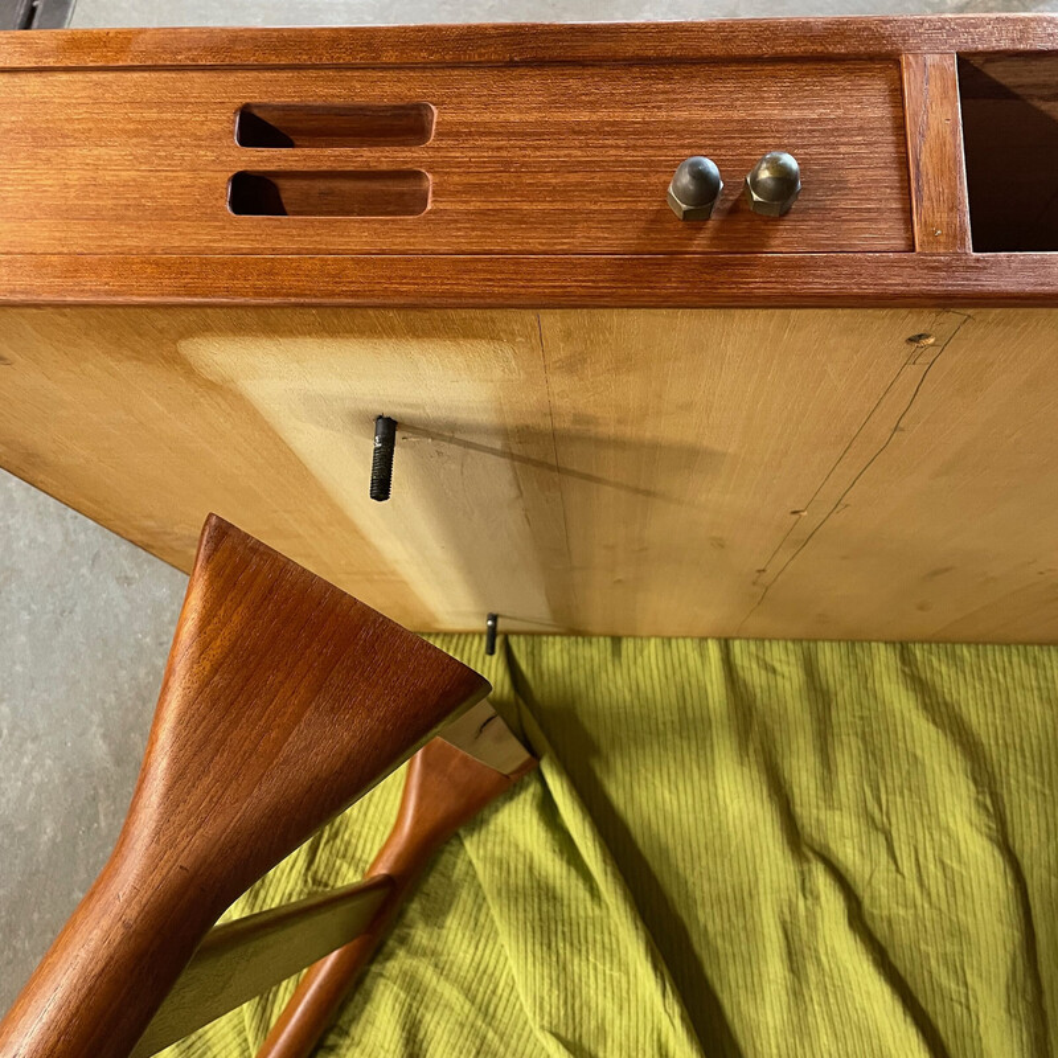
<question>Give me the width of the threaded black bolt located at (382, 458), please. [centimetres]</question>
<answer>0.9</answer>
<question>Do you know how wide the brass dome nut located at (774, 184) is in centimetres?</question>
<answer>2.0</answer>
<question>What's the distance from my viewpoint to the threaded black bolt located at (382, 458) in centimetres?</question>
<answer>61.5</answer>
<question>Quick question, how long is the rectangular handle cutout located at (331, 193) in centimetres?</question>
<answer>8.5</answer>
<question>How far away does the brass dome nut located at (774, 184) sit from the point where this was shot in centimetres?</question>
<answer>51.6</answer>
